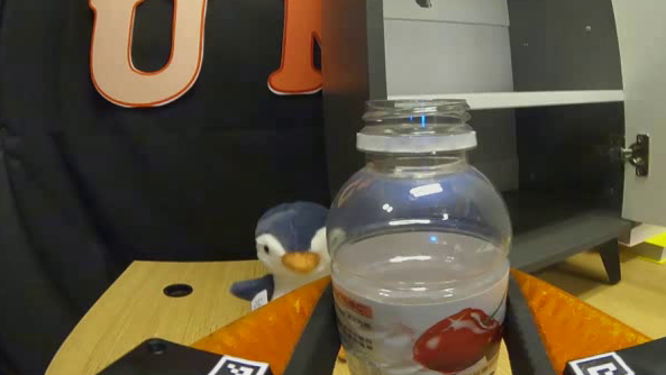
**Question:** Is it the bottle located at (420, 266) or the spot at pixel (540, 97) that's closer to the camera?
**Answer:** the bottle located at (420, 266)

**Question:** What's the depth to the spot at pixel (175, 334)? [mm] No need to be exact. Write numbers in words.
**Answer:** four hundred fifty-six millimetres

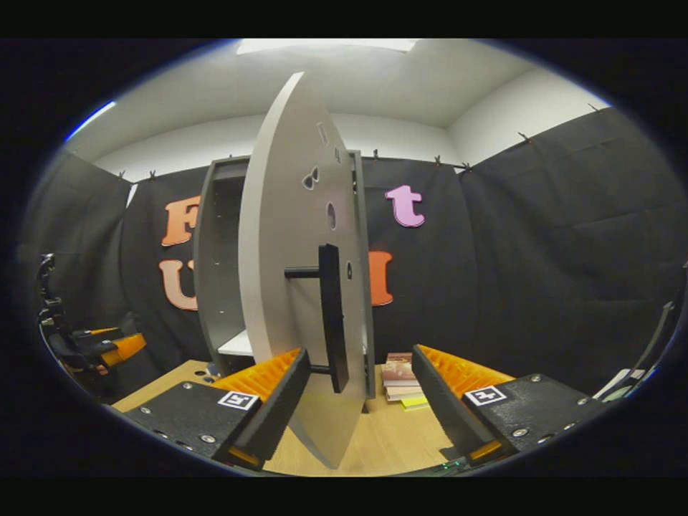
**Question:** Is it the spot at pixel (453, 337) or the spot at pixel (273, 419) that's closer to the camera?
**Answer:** the spot at pixel (273, 419)

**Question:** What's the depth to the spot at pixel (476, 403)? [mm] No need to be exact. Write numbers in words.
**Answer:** fifty-six millimetres

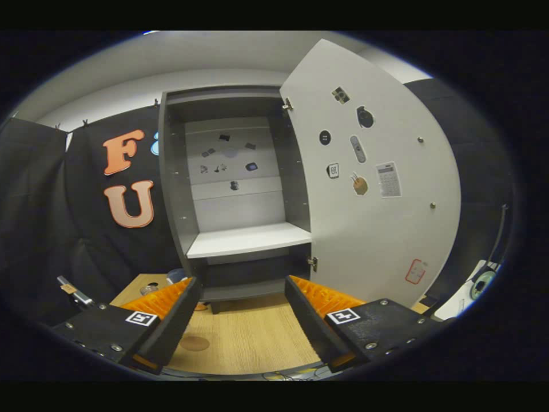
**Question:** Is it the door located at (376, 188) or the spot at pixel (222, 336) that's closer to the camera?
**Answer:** the door located at (376, 188)

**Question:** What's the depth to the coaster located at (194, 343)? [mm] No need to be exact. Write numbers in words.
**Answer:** three hundred sixty-one millimetres

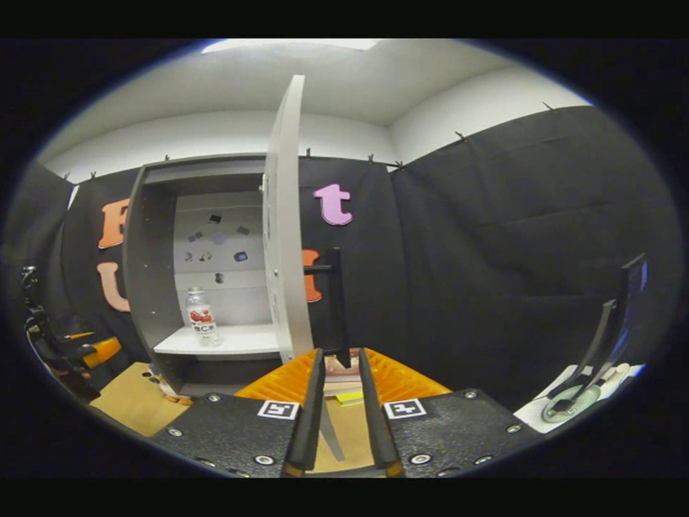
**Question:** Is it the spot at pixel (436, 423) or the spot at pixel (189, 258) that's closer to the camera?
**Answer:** the spot at pixel (436, 423)

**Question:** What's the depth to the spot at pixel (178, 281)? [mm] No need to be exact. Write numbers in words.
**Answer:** seven hundred nine millimetres

